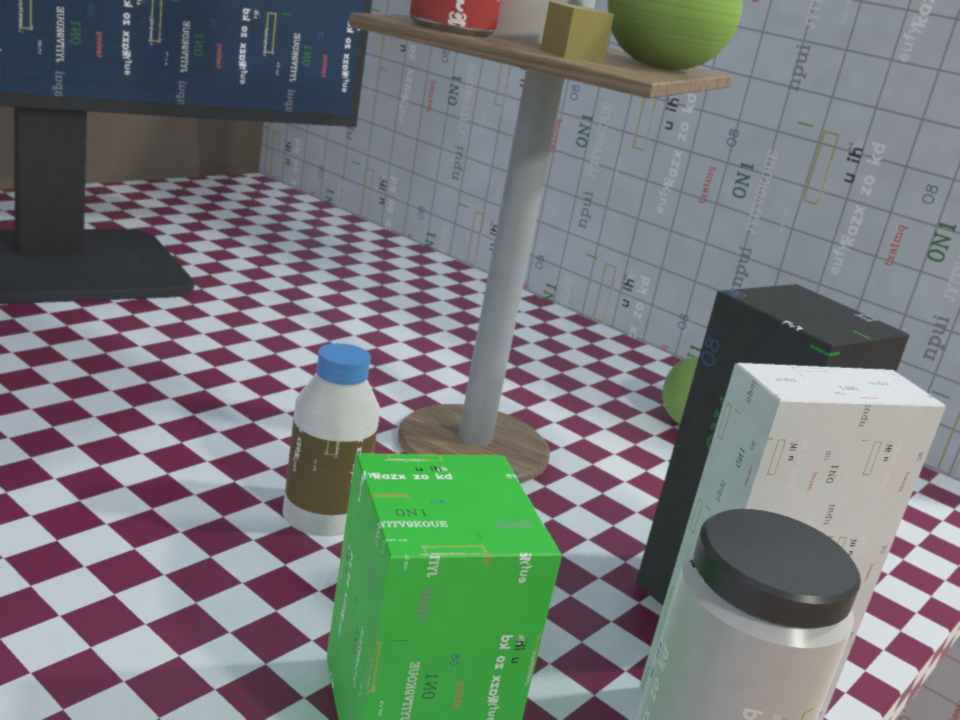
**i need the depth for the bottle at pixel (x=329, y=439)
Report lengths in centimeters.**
57.6

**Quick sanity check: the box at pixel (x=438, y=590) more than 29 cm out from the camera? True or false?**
True.

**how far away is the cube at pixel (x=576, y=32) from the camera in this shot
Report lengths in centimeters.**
56.4

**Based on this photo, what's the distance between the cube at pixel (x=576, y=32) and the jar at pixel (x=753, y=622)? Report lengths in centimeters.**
34.2

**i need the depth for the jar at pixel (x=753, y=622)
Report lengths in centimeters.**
37.7

